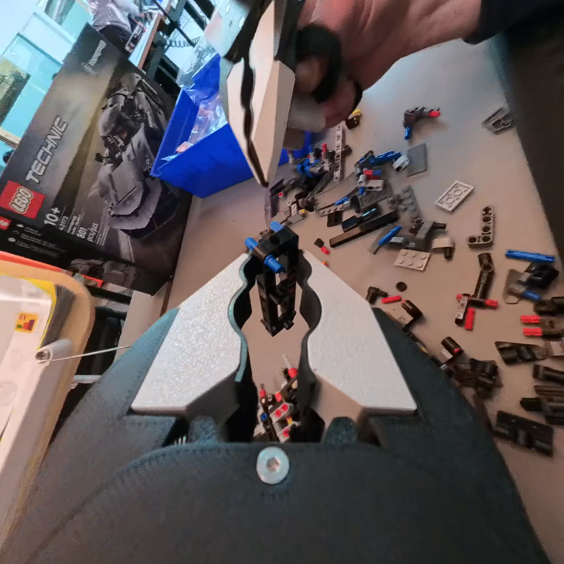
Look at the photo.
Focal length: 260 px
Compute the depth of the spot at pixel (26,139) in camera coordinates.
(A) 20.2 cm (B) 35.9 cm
B
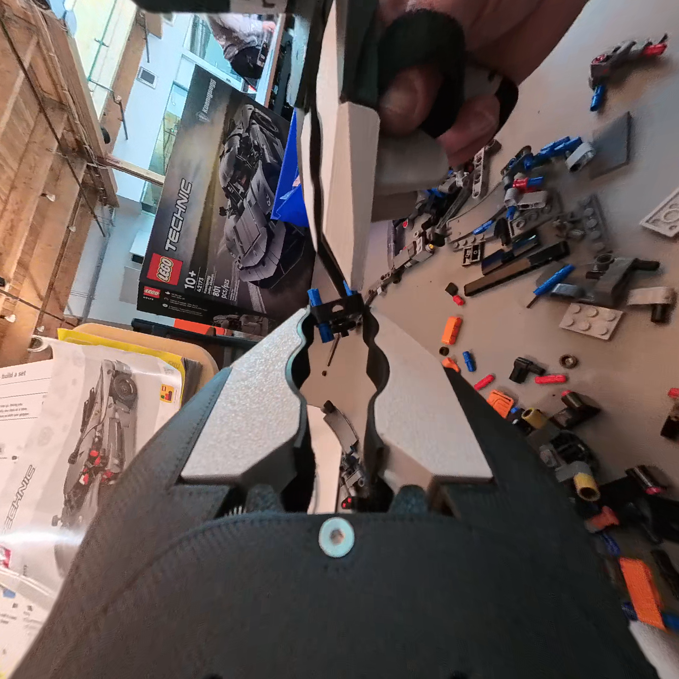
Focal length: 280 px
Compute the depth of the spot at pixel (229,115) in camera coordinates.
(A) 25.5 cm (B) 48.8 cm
B
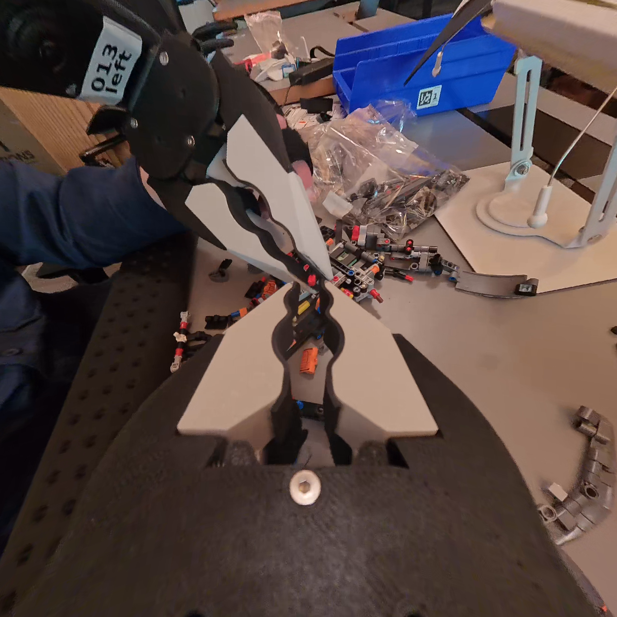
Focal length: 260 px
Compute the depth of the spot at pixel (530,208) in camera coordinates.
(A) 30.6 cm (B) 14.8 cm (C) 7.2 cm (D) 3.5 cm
A
